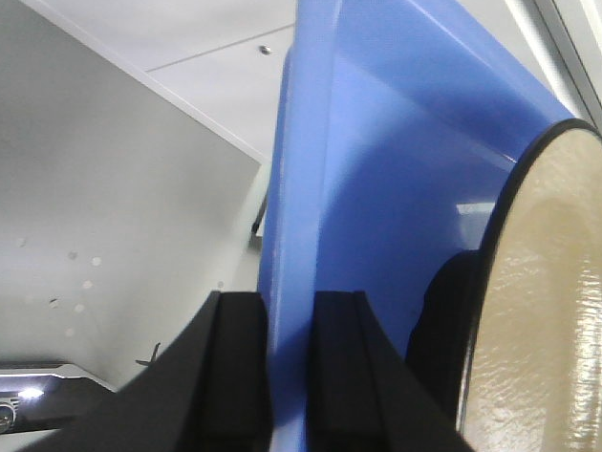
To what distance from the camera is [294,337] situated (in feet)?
0.32

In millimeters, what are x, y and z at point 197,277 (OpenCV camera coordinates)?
(-295, 147, 1345)

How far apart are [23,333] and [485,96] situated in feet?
3.60

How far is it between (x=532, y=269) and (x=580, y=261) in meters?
0.04

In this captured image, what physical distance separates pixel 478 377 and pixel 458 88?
0.421ft

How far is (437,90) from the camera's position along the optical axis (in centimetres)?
22.3

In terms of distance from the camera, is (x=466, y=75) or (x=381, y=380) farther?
(x=466, y=75)

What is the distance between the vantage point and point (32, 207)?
3.250 ft

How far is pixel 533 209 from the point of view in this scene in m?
0.19

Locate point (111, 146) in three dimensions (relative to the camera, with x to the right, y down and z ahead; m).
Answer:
(-0.454, -0.190, 1.115)

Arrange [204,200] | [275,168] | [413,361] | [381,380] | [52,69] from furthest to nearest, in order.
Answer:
1. [204,200]
2. [52,69]
3. [413,361]
4. [275,168]
5. [381,380]

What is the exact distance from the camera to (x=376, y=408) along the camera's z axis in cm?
7.2

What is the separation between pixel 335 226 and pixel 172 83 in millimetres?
1092

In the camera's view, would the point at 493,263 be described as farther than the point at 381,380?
Yes

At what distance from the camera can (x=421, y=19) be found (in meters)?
0.17

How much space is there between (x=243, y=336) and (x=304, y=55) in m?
0.07

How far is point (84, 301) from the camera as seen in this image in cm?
111.3

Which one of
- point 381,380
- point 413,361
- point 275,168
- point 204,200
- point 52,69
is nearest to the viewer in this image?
point 381,380

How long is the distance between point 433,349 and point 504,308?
0.161 feet

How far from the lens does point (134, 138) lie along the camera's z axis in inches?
45.64

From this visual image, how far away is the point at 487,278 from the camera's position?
133 mm

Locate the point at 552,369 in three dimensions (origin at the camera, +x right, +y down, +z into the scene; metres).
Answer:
(0.115, 0.065, 0.223)

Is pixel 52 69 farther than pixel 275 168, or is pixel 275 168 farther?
pixel 52 69
